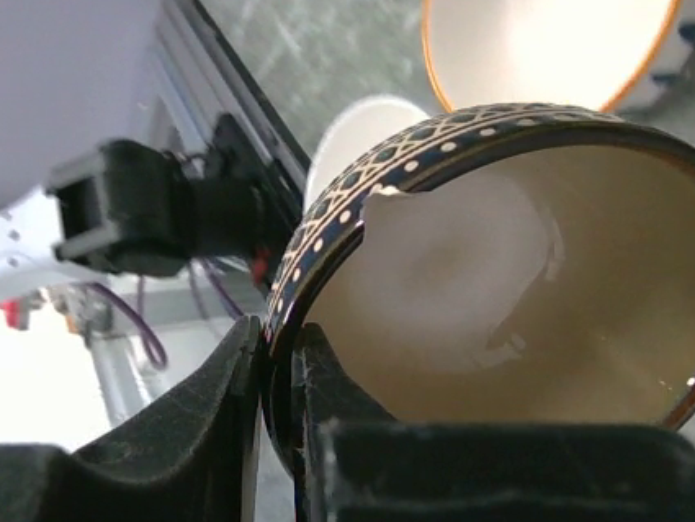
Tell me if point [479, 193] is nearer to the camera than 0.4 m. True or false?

true

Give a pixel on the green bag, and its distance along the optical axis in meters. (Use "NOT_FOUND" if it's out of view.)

NOT_FOUND

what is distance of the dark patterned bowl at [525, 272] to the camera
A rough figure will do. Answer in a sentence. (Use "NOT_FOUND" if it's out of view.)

I'd say 0.18 m.

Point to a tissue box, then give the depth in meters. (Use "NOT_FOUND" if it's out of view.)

NOT_FOUND

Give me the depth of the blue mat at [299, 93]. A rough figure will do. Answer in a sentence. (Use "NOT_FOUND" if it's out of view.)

NOT_FOUND

